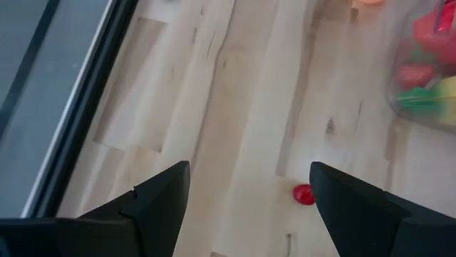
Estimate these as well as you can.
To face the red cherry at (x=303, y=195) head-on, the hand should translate 6.4 cm to the right and 8.5 cm down.
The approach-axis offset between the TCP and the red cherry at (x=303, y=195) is 10.1 cm.
